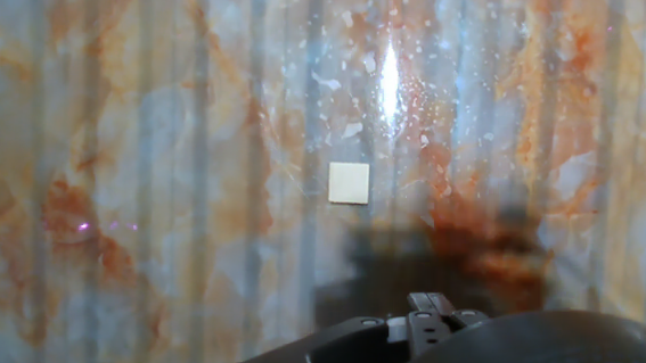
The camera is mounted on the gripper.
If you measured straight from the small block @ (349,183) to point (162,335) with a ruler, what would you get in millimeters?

206

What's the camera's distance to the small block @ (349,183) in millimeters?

383

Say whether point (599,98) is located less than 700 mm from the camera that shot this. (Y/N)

Y

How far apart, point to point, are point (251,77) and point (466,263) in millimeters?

227

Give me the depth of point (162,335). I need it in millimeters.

436

